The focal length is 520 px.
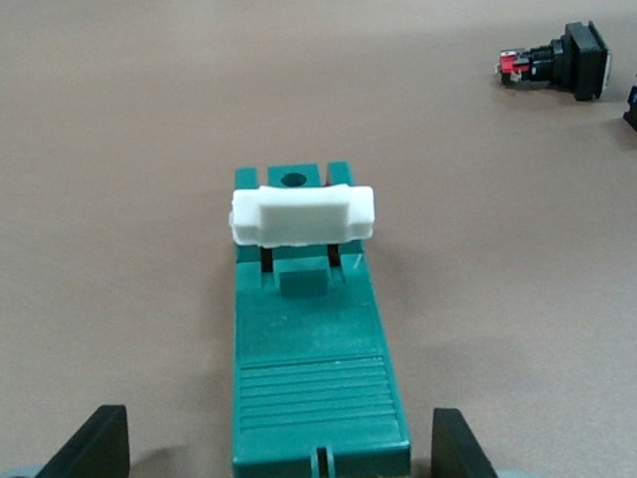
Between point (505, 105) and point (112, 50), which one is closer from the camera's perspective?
point (505, 105)

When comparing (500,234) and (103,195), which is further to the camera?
(103,195)

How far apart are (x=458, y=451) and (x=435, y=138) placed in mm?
208

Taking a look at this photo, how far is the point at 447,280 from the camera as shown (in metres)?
0.210

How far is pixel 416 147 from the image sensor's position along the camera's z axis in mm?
291

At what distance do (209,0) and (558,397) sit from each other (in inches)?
19.15

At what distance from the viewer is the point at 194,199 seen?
25.6 centimetres

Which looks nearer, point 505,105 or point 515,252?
point 515,252

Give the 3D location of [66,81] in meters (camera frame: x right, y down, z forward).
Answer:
(-0.182, -0.114, 0.372)

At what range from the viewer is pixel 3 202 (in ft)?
0.846

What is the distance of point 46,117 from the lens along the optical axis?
0.328 meters

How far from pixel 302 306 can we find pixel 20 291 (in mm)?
127

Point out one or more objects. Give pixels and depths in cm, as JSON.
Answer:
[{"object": "load switch", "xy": [317, 356], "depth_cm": 14.5}]

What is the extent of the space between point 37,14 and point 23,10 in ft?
0.084

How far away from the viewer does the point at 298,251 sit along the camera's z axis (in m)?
0.169

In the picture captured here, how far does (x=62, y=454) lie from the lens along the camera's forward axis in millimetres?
121

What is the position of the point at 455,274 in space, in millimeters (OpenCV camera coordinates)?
(56, 14, 213)

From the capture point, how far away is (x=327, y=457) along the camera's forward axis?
12.5cm
